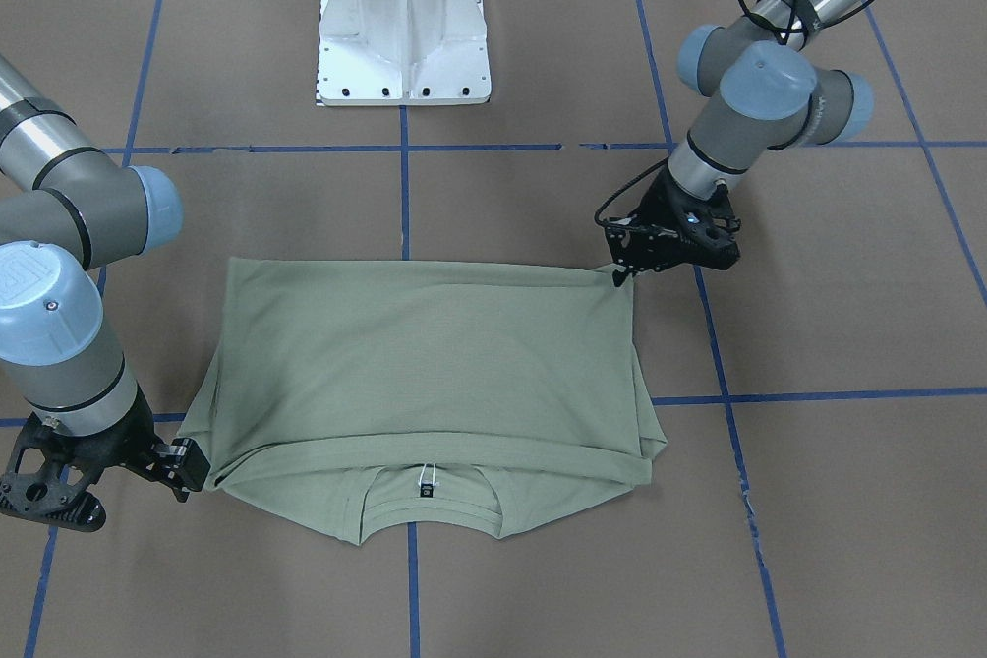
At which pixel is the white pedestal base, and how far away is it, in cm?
(391, 31), 97.6 cm
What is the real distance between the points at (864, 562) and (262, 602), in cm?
68.2
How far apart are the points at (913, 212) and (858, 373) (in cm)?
29.7
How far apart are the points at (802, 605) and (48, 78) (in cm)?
124.2
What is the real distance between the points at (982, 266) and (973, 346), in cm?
13.9
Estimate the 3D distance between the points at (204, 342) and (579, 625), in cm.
55.7
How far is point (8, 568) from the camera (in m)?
0.74
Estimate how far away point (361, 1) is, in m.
0.98
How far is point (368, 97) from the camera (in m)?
1.02
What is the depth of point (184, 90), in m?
1.02
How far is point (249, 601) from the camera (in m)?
0.74
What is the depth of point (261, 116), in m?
1.01
